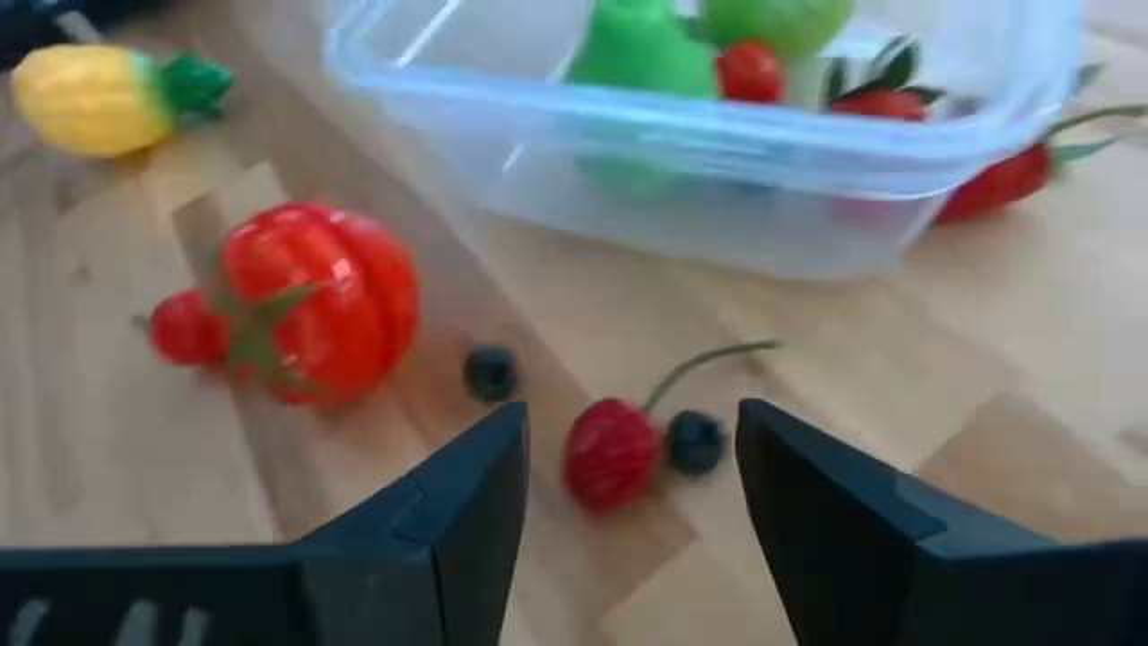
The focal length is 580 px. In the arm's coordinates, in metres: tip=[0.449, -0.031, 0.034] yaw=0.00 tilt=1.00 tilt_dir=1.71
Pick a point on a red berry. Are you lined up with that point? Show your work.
Red berry: at (612, 440)
Going straight down, the gripper lands at: (660, 495)
Error right in the image ≈ -0.009 m
Error up in the image ≈ 0.008 m
Image right, in the arm's axes = (cos(yaw), sin(yaw)) = (cos(0.00), sin(0.00)) = (1.000, 0.000)
Image up, in the arm's axes = (-sin(yaw), cos(yaw)) = (0.000, 1.000)
Move = error right · image right + error up · image up = -0.009 · (1.000, 0.000) + 0.008 · (0.000, 1.000) = (-0.009, 0.008) m
New position = tip + move = (0.449, -0.031) + (-0.009, 0.008) = (0.440, -0.023) m
Distance to move = √((-0.009)² + 0.008²) = 0.012 m
Lined up (within 0.02 m)? 0.012 < 0.02, so yes
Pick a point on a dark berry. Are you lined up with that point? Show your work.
Dark berry: at (695, 433)
Going straight down, the gripper lands at: (660, 495)
Error right in the image ≈ 0.010 m
Error up in the image ≈ 0.012 m
Image right, in the arm's axes = (cos(yaw), sin(yaw)) = (cos(0.00), sin(0.00)) = (1.000, 0.000)
Image up, in the arm's axes = (-sin(yaw), cos(yaw)) = (0.000, 1.000)
Move = error right · image right + error up · image up = 0.010 · (1.000, 0.000) + 0.012 · (0.000, 1.000) = (0.010, 0.012) m
New position = tip + move = (0.449, -0.031) + (0.010, 0.012) = (0.459, -0.019) m
Distance to move = √(0.010² + 0.012²) = 0.016 m
Lined up (within 0.02 m)? 0.016 < 0.02, so yes
